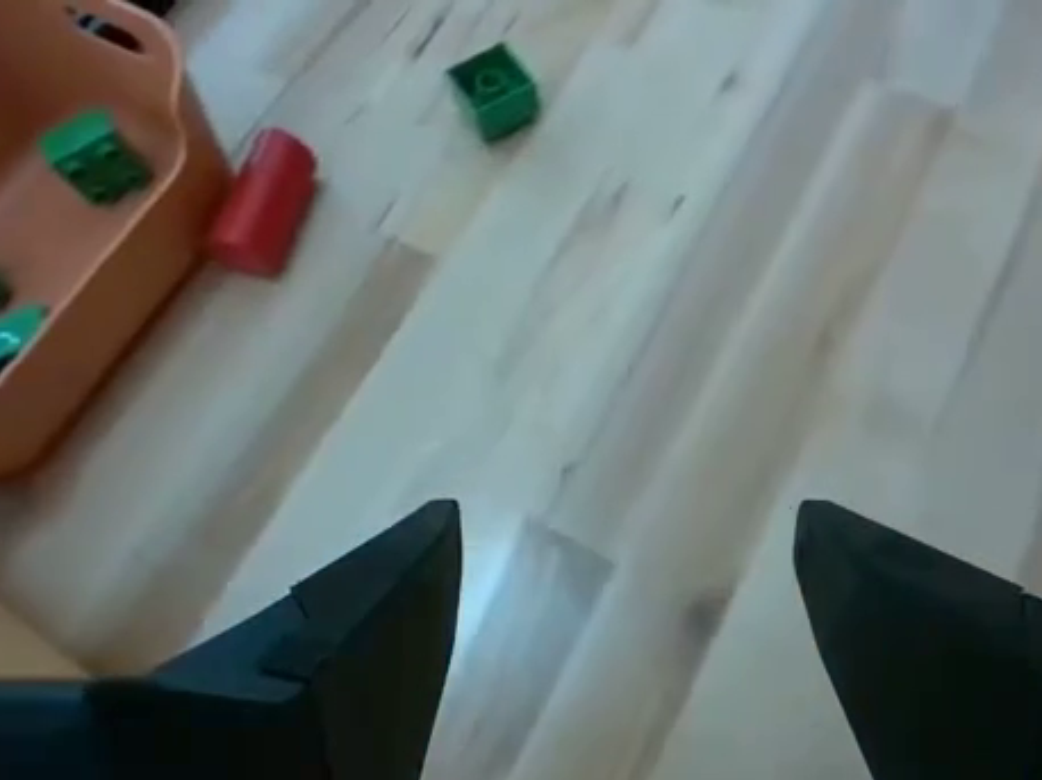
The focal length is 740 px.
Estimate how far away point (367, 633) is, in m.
0.072
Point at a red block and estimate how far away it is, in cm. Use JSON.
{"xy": [265, 212], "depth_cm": 32.3}
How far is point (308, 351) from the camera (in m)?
0.322
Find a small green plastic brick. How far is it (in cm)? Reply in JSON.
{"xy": [497, 89], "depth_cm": 33.9}
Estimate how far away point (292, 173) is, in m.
0.334
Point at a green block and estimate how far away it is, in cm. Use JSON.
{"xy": [96, 162], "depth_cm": 33.4}
